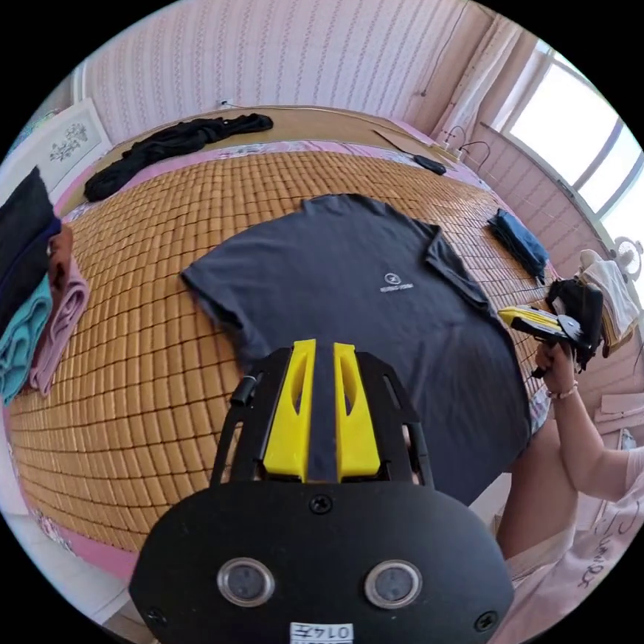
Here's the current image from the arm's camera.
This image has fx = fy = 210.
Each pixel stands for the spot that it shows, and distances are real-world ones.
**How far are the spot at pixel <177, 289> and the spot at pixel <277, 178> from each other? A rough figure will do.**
Looks like 38 centimeters.

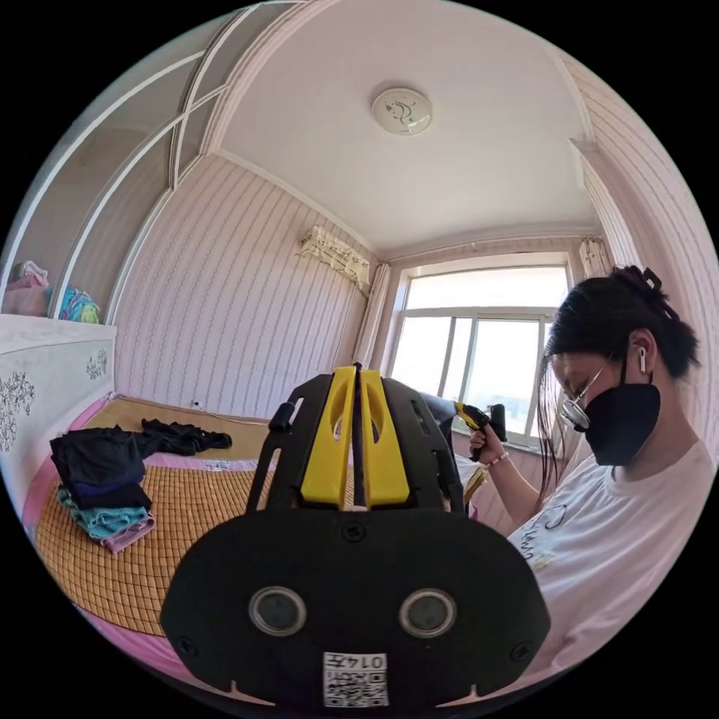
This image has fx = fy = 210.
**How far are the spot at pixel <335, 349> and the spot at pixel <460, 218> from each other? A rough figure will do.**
Looks like 255 centimeters.

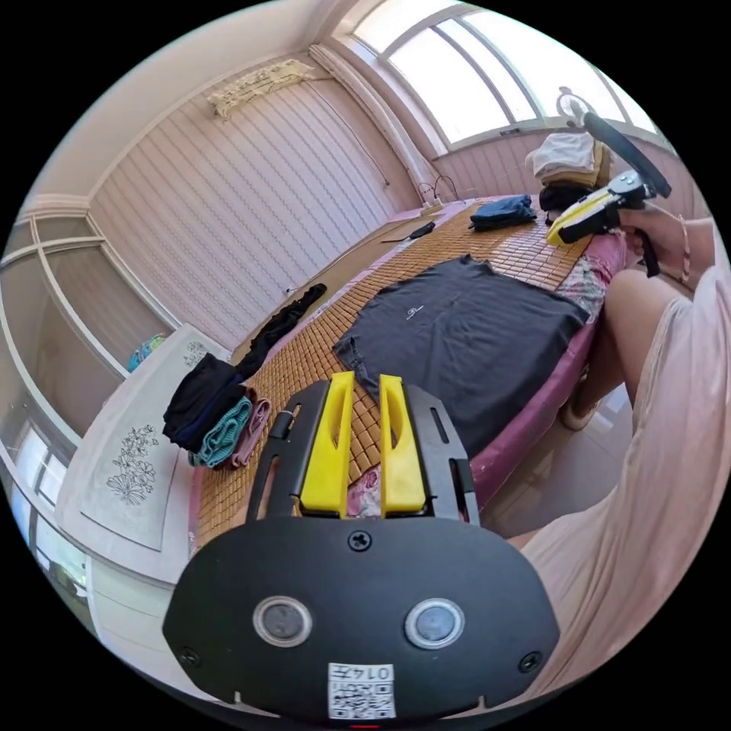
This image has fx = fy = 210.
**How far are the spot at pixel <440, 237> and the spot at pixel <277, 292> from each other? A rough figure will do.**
Looks like 168 centimeters.

